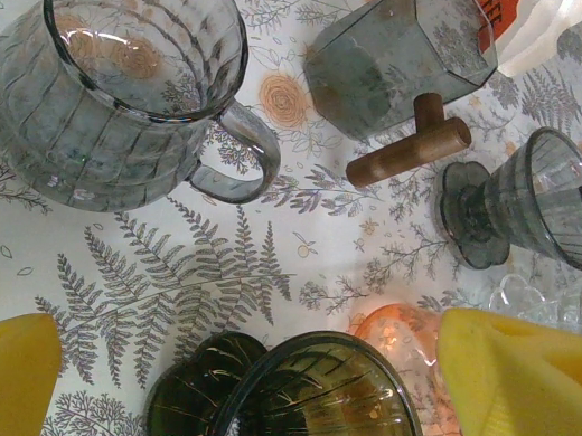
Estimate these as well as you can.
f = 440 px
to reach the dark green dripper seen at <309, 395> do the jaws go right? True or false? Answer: true
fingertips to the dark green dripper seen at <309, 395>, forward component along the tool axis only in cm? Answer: About 7.0 centimetres.
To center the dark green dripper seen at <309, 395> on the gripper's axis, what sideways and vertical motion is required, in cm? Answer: 3.1 centimetres right and 11.4 centimetres down.
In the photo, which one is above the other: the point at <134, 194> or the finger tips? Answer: The point at <134, 194>.
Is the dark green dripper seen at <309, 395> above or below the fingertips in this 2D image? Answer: Below.
